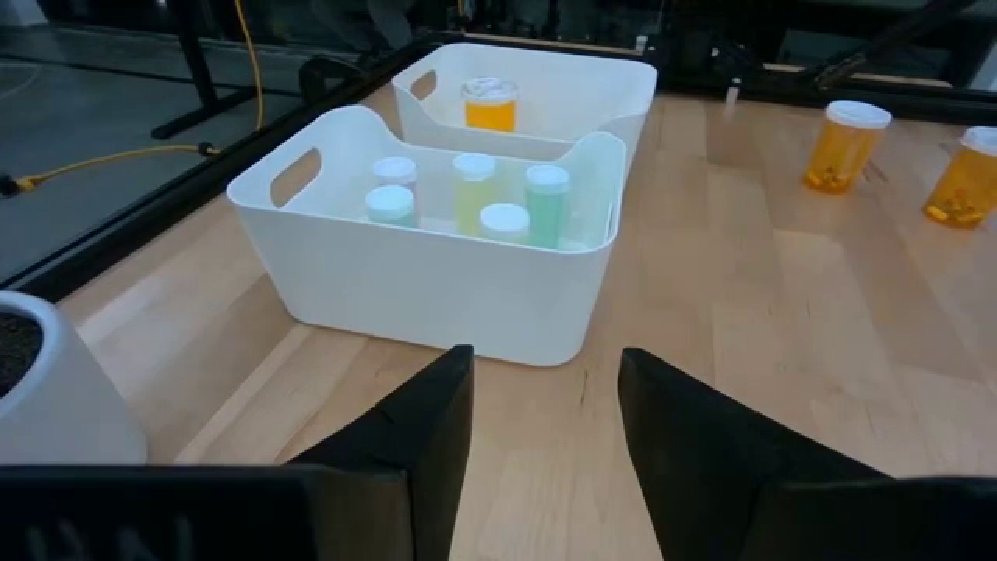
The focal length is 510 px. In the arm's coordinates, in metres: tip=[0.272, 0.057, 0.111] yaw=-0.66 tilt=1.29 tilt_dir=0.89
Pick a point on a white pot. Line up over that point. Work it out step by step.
White pot: at (67, 419)
Spot straight below the gripper: below the picture
Offset right in the picture: about -0.157 m
Offset up in the picture: about 0.035 m
Picture right, in the arm's axes = (cos(yaw), sin(yaw)) = (cos(-0.66), sin(-0.66)) = (0.790, -0.613)
Picture up, in the arm's axes = (-sin(yaw), cos(yaw)) = (0.613, 0.790)
Move = offset right * picture right + offset up * picture up = -0.157 * (0.790, -0.613) + 0.035 * (0.613, 0.790) = (-0.103, 0.124) m
Target = tip + move = (0.272, 0.057) + (-0.103, 0.124) = (0.169, 0.181) m
Length of the move = sqrt((-0.103)^2 + 0.124^2) = 0.161 m
Lined up already (within 0.02 m)? 0.161 >= 0.02, so no
